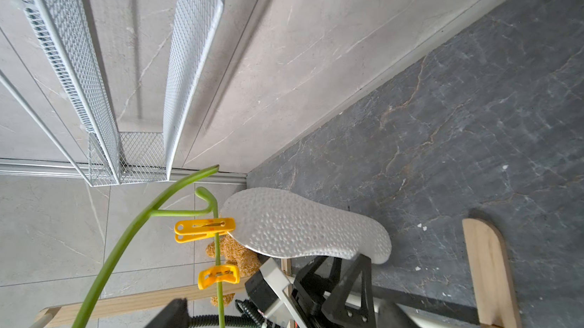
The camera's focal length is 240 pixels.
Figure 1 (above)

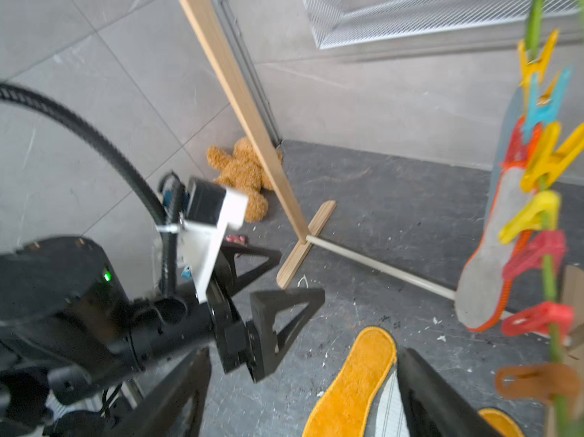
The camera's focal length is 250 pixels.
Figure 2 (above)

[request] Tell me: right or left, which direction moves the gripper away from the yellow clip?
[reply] left
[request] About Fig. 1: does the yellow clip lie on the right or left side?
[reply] left
